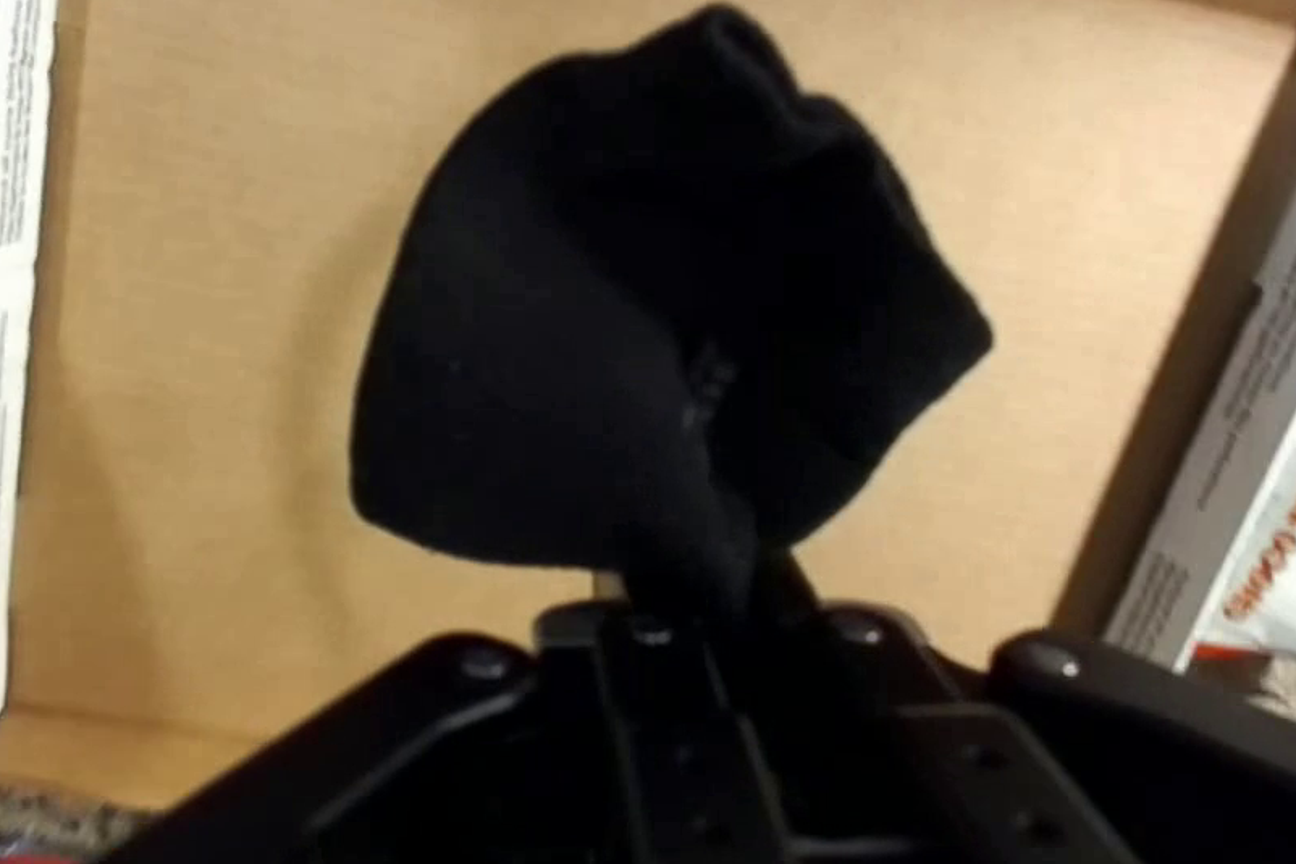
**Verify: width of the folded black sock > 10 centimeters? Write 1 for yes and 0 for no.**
0

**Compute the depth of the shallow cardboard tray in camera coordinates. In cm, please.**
Its depth is about 38.3 centimeters.

